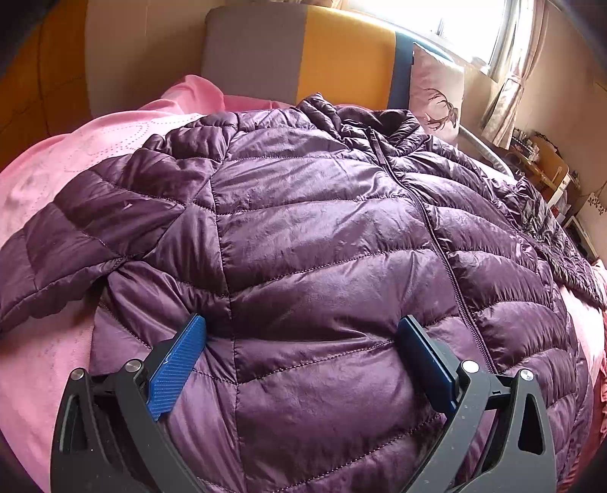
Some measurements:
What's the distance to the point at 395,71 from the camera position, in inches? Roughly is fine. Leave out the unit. 28
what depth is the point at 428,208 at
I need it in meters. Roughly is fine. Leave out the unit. 0.18
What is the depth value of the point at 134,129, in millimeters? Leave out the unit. 250
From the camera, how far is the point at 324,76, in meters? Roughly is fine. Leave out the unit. 0.71
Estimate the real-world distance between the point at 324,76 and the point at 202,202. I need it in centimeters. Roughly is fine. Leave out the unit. 89
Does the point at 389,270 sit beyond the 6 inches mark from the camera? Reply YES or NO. NO
